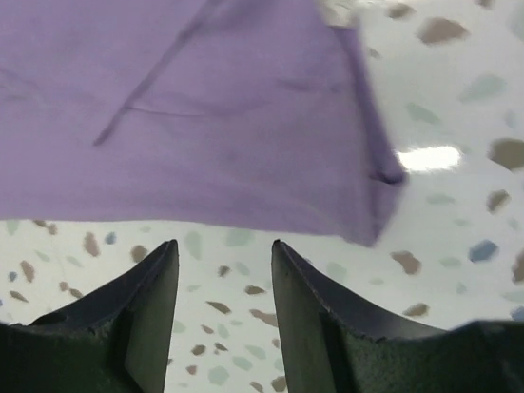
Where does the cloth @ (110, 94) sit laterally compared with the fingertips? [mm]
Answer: 72 mm left
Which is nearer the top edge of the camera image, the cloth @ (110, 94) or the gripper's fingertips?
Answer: the cloth @ (110, 94)
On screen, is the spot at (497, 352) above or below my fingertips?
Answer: below
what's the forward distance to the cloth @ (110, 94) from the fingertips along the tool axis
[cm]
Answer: about 12.1 cm
